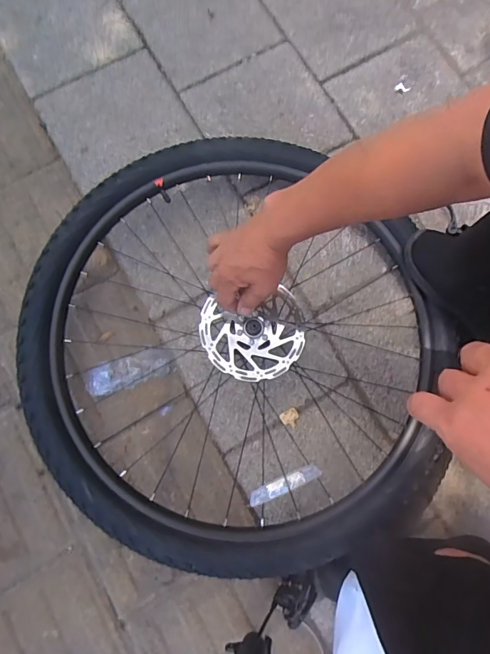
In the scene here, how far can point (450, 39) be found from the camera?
0.832 metres

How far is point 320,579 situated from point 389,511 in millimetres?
142

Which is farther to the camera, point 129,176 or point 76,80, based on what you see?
point 76,80

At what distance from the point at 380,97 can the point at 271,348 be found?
22.24 inches

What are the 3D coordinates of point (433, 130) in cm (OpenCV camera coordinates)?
(14.2, -14.8, 31.8)

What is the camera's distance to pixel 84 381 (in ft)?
2.299

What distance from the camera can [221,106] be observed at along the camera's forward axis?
0.795 meters

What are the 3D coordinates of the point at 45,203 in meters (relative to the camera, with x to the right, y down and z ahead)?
(-0.353, -0.219, 0.749)

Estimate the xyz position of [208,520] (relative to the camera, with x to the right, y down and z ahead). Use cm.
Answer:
(-5.6, 29.8, 65.1)

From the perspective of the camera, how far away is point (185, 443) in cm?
68.7

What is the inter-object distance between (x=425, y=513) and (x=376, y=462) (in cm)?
10.9

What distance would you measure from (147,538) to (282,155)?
0.623 m

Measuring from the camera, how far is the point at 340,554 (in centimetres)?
58.8

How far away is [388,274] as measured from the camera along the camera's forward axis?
74.4cm

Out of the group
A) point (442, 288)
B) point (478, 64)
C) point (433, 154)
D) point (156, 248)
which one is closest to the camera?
point (433, 154)

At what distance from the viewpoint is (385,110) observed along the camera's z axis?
2.669 ft

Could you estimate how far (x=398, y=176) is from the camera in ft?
1.143

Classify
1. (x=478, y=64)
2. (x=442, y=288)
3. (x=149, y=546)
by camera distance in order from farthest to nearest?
1. (x=478, y=64)
2. (x=442, y=288)
3. (x=149, y=546)

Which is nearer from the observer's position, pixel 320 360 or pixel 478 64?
pixel 320 360

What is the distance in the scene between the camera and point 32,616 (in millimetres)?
624

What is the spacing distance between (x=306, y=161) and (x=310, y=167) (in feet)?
0.039

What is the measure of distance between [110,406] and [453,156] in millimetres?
598

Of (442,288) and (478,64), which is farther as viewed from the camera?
(478,64)
